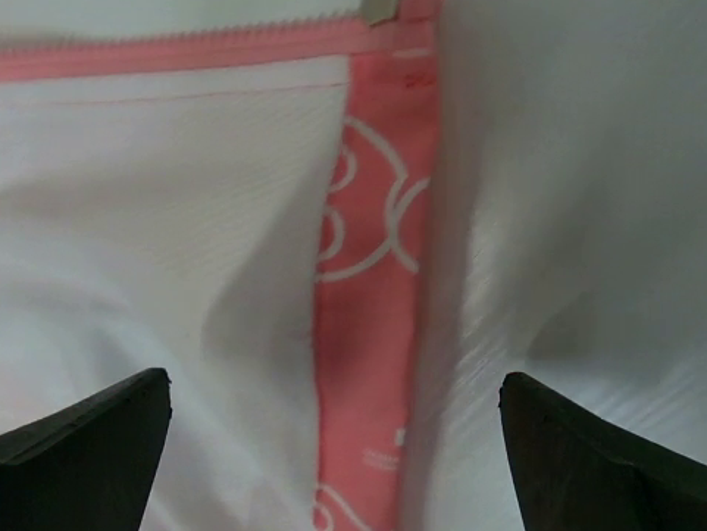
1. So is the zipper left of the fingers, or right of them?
right
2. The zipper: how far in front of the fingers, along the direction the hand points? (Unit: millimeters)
54
